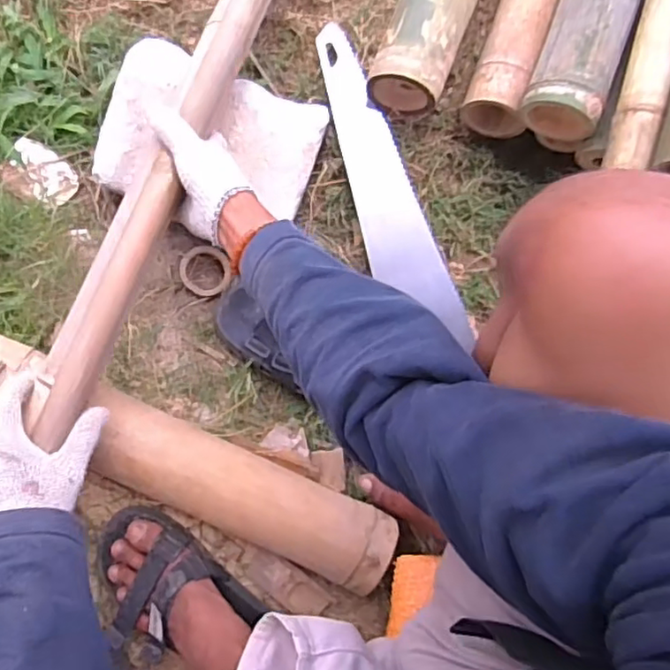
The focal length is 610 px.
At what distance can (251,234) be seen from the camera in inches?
20.86

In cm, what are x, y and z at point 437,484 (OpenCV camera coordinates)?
(5.2, 8.0, 34.5)

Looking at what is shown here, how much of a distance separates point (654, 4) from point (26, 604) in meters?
0.793

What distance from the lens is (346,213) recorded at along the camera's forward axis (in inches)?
30.32

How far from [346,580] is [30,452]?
14.05 inches

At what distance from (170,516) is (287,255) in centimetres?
38.4

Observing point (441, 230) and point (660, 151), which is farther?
point (441, 230)

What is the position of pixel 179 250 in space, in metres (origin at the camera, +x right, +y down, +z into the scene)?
(-0.213, -0.115, 0.792)

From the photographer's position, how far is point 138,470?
619 mm

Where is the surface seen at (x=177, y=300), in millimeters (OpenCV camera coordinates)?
(-211, -46, 775)

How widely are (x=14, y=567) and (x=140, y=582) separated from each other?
0.725 feet

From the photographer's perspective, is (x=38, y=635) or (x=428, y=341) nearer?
(x=428, y=341)

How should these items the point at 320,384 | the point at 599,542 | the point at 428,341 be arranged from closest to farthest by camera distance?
the point at 599,542, the point at 428,341, the point at 320,384

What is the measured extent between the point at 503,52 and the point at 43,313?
2.007 feet

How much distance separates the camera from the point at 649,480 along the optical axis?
0.832ft

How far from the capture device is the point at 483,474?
310mm

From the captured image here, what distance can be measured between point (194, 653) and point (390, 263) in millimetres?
464

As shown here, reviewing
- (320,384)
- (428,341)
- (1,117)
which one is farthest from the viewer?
(1,117)

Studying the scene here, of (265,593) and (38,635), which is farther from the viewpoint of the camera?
(265,593)

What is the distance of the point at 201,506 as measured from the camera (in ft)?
2.103

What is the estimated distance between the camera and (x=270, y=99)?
709 millimetres

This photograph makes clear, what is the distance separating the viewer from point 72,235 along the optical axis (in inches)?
29.74

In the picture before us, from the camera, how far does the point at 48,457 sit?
1.699 feet
